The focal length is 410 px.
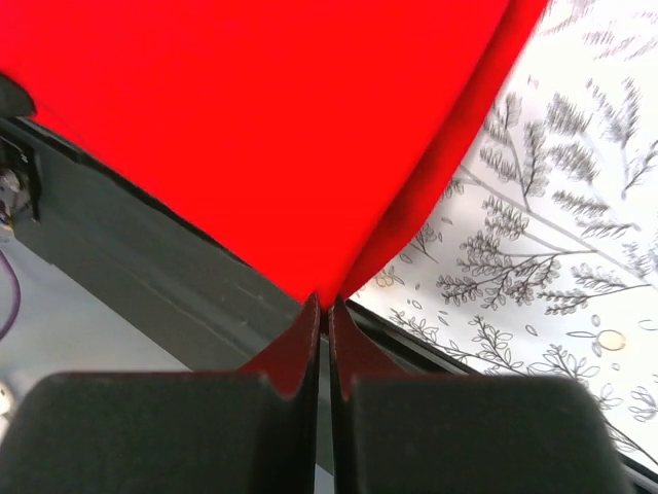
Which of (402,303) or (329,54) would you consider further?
(402,303)

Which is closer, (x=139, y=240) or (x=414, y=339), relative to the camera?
(x=414, y=339)

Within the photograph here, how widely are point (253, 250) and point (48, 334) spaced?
0.388 meters

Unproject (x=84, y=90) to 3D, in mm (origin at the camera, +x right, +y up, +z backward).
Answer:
(-125, 82, -204)

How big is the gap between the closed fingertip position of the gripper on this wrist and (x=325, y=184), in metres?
0.053

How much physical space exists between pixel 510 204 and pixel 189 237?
0.195 metres

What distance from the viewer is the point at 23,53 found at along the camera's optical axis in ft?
0.682

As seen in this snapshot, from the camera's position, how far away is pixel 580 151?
5.48 inches

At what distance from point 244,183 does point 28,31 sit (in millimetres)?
139

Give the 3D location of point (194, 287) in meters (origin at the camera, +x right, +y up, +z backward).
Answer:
(-0.093, -0.025, -0.280)

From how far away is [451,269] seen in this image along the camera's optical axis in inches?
7.01

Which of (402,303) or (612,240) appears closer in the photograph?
(612,240)

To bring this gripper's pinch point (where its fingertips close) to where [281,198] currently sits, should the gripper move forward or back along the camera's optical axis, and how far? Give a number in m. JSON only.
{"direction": "forward", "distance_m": 0.033}

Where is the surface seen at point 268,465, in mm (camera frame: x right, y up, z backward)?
(-6, -23, -43)

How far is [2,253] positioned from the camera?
0.436m

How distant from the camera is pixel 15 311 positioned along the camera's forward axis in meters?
0.439

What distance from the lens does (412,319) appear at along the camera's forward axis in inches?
7.78

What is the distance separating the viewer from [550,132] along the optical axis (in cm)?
14.2

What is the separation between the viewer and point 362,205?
0.555ft

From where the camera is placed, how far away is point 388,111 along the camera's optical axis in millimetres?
154

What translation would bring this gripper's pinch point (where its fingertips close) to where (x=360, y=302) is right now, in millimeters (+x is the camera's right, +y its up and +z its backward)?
(17, -7, -61)

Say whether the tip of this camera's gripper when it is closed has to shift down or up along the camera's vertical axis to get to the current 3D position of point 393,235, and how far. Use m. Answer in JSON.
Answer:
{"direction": "up", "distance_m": 0.026}

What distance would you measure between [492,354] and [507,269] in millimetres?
43

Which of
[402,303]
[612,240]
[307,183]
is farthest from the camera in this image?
[402,303]

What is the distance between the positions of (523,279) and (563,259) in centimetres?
1.7

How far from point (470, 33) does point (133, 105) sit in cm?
15.7

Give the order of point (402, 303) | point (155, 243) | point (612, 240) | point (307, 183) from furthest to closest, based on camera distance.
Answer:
1. point (155, 243)
2. point (402, 303)
3. point (307, 183)
4. point (612, 240)
